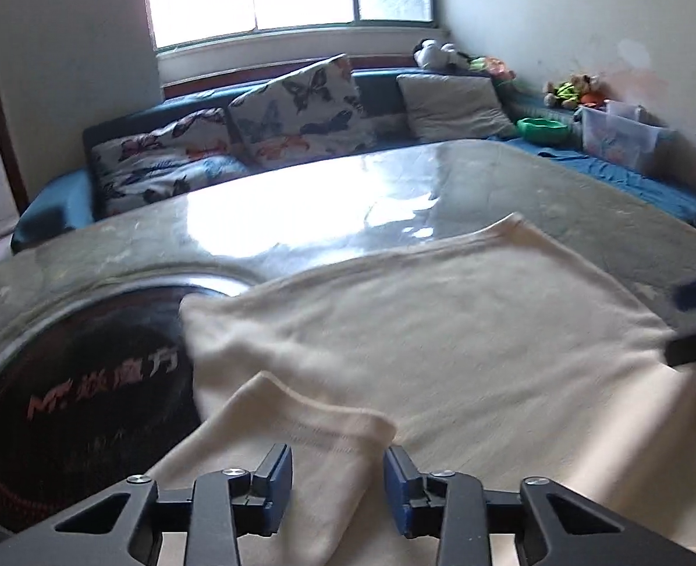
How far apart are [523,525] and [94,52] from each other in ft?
7.16

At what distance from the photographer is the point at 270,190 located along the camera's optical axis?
1.650ft

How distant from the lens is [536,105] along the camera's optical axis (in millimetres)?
2133

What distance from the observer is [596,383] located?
0.20 meters

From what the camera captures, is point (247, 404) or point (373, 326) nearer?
point (247, 404)

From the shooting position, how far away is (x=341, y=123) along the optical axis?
75.72 inches

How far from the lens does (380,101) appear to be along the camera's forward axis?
2.09m

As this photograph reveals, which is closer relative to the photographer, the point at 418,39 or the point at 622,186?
the point at 622,186

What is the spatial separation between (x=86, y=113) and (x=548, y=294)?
6.784 ft

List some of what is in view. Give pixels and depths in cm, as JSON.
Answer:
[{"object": "cream garment", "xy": [453, 342], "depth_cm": 23.2}, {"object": "dark round cooktop", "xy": [69, 400], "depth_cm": 22.0}, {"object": "short sleeve", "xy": [313, 424], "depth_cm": 17.0}, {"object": "round quilted table", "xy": [540, 185], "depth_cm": 48.0}]

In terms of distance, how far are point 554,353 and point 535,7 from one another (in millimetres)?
2711

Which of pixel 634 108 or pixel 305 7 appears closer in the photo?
pixel 634 108

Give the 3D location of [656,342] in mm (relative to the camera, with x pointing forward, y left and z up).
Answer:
(214, -188, -28)

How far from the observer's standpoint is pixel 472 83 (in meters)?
2.13

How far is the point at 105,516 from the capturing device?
0.243 ft

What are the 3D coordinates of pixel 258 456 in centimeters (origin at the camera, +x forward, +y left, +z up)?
(15.9, 3.6, -6.8)

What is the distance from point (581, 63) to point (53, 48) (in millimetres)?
2625

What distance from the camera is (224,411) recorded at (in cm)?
17.2
